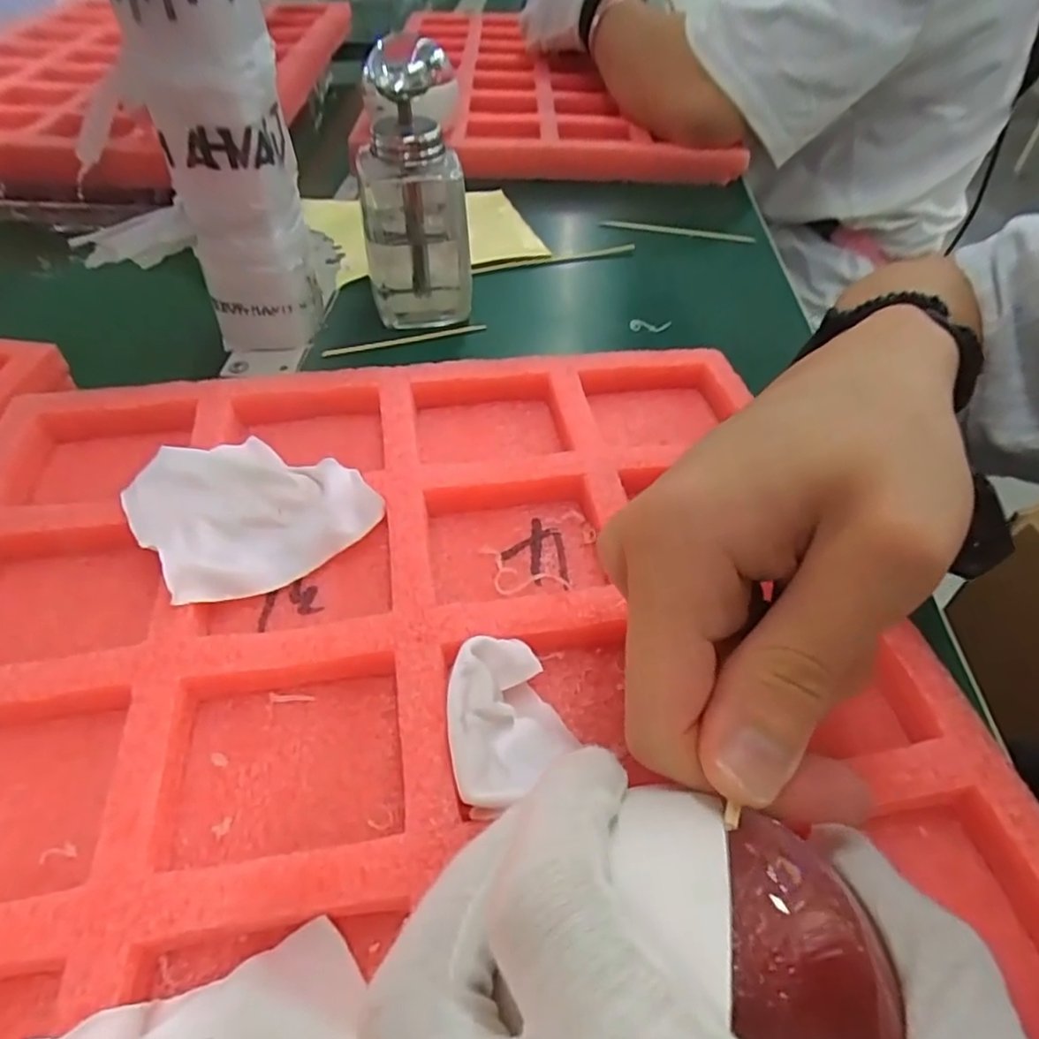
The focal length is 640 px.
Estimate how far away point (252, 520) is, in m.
0.242
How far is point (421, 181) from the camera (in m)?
0.339
